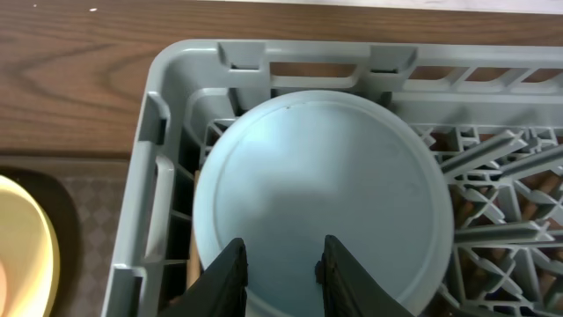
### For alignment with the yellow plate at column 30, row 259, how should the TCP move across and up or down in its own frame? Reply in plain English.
Shift 196 mm left and 94 mm down.

